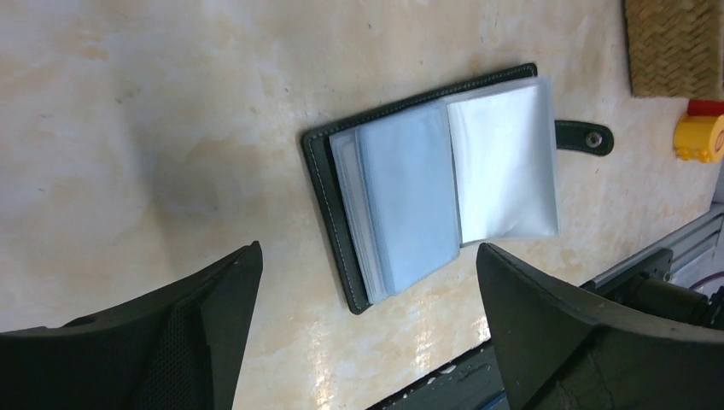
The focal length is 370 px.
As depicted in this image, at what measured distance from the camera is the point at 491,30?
216mm

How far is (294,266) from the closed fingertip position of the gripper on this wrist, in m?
0.051

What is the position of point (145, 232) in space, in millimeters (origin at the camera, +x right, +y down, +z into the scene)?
(-87, 11, 143)

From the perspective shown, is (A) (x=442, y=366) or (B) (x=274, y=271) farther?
(A) (x=442, y=366)

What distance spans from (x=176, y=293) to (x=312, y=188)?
9.3 cm

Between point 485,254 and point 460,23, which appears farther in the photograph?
point 460,23

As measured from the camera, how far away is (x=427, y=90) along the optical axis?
0.661ft

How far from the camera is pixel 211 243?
158 mm

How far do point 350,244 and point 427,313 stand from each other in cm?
9.2

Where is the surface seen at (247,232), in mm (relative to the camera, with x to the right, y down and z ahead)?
(-54, 12, 166)

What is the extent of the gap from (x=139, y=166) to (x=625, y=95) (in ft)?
1.226

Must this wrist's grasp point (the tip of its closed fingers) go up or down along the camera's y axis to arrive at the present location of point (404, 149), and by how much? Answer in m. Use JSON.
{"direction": "up", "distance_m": 0.048}

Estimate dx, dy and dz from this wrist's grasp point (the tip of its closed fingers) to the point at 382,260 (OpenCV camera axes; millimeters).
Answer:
(8, 10, 47)

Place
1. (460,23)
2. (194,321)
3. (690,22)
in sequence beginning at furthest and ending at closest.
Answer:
(690,22) → (460,23) → (194,321)

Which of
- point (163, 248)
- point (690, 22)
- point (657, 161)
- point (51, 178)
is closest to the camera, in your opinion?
point (51, 178)

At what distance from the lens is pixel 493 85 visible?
0.216 meters

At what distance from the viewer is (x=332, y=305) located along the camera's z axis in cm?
20.3

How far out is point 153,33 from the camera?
0.129 meters

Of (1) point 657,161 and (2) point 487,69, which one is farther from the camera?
(1) point 657,161

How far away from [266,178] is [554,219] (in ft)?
0.566

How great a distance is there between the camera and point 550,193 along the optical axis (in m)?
0.222

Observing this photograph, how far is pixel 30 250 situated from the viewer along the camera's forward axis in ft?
0.411

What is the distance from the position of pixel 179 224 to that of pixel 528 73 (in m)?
0.216

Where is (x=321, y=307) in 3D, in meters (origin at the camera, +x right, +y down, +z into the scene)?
(-0.025, 0.055, 0.199)

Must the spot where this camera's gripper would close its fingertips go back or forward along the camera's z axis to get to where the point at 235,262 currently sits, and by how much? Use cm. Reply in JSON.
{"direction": "back", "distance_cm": 2.8}

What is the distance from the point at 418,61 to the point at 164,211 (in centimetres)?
14.1

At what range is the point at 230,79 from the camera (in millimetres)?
146
